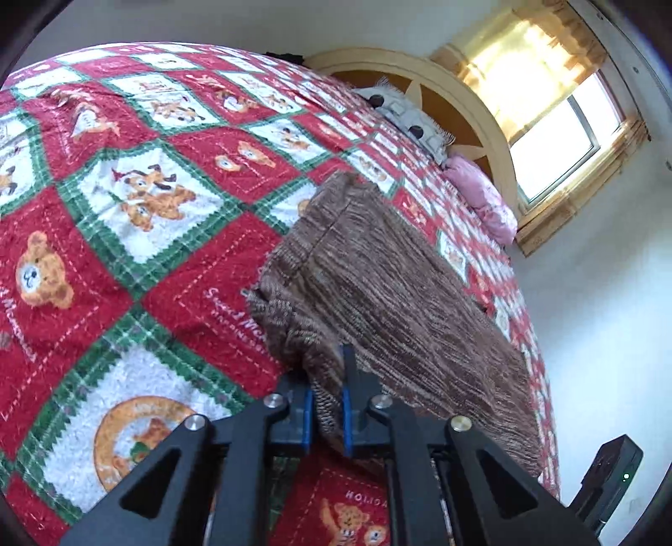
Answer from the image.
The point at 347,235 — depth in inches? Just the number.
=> 6.9
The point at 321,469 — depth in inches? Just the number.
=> 3.7
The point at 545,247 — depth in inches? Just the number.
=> 58.6
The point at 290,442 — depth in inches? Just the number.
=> 2.6
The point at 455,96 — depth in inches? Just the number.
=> 43.9
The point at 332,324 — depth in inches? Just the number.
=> 5.2
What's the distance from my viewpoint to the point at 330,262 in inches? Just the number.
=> 5.9
